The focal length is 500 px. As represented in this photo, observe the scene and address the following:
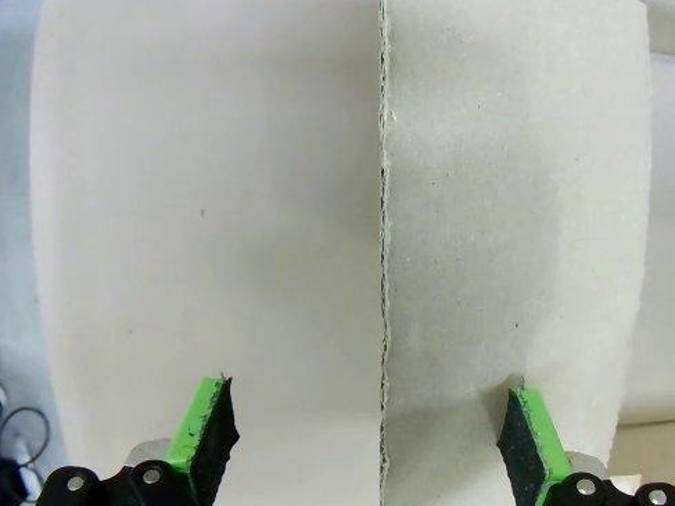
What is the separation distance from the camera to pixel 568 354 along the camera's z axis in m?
0.144

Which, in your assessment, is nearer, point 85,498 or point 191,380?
point 85,498

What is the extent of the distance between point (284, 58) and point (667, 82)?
0.755 ft

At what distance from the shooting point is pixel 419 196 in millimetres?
125

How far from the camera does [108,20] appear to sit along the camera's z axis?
10.57 inches

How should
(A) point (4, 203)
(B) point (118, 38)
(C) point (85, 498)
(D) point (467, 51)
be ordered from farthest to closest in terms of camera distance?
(A) point (4, 203) > (B) point (118, 38) > (D) point (467, 51) > (C) point (85, 498)

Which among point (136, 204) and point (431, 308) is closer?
point (431, 308)

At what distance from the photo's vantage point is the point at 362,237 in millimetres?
285

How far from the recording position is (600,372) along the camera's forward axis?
5.90 inches

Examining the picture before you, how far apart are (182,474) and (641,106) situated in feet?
0.545

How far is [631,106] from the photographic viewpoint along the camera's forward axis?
0.135m

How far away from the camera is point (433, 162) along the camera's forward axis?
0.406 feet

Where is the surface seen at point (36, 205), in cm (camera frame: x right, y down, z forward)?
(-20.4, -3.4, 29.8)

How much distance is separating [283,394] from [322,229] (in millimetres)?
109

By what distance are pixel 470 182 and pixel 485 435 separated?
0.077m

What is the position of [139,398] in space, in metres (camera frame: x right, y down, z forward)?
(-0.138, 0.100, 0.321)

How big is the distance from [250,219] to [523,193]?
0.616 feet

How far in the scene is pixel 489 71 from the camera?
0.401ft

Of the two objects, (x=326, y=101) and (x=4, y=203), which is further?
(x=4, y=203)

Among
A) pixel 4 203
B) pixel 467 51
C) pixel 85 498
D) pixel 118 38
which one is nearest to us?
pixel 85 498

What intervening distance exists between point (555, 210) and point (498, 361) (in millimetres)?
46

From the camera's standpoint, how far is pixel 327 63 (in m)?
0.266

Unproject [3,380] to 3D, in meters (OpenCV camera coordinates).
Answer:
(-1.051, 0.389, 1.297)
